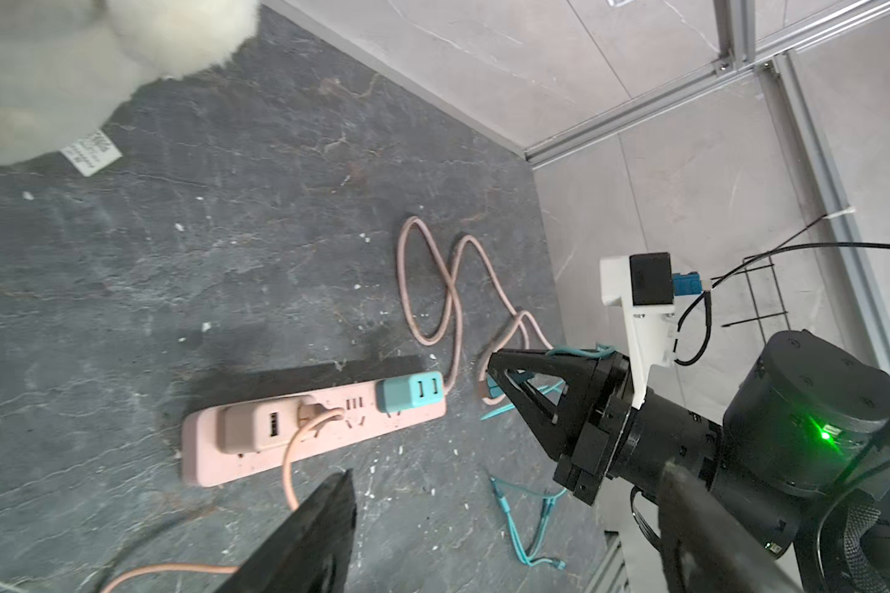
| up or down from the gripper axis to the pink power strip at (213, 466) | down |
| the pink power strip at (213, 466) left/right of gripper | left |
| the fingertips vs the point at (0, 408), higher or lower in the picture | lower |
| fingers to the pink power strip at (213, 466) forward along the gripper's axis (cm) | 11.1 |
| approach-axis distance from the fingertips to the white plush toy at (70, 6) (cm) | 10.2 |
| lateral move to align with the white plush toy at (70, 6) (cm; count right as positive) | -15.0 |
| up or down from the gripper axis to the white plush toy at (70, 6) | up |
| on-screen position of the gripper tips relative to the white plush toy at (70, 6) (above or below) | below |
